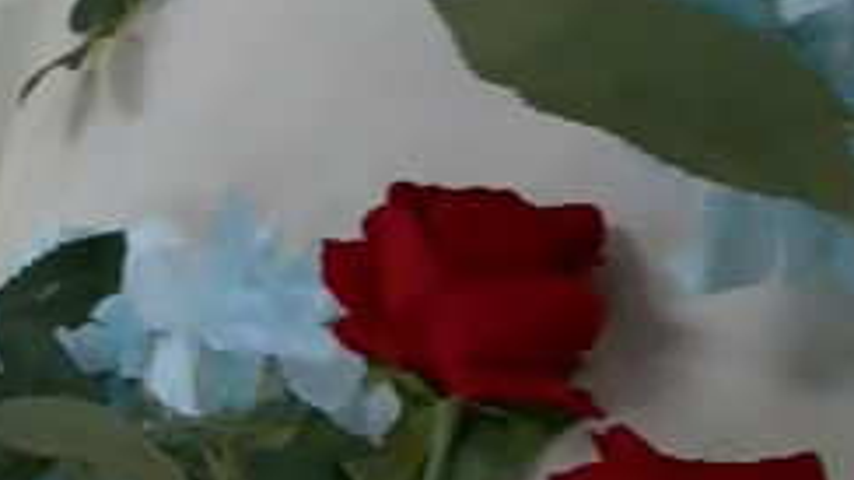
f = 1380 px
How far should the jaws open to grab the red bloom at pixel (456, 289)? Measure in mm. Just the number. Answer: 60
Compute the depth of the big leaf at pixel (673, 78) in camera coordinates. Measure in mm. Just the number. Answer: 303
What does the red bloom at pixel (456, 289) measure lengthwise? Measure in mm. Just the number. Answer: 84
